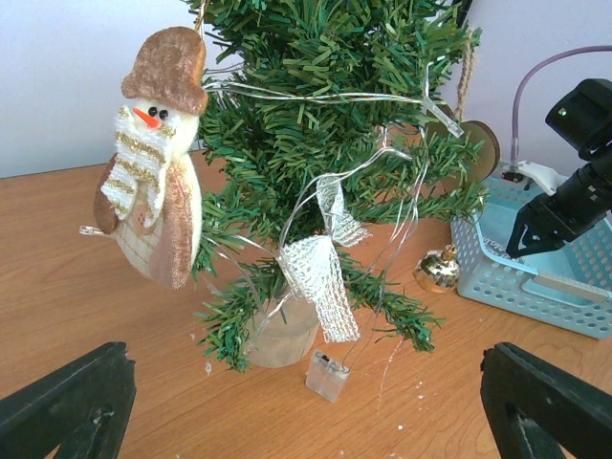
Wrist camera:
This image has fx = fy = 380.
- side offset from the jaws to the small gold bell near x=436, y=273 (centimeters; positive means right): +11
- planar end effector move to the tree near x=300, y=47 (centimeters; use signs: + is right and down): (+0, -8)
- the pale blue basket near x=559, y=287 from gripper fingertips (centimeters): 43
- the small gold bell near x=436, y=273 forward distance from tips along the gripper's pointing direction (centimeters): 20
- the tree near x=300, y=47 distance along gripper axis (centimeters): 10
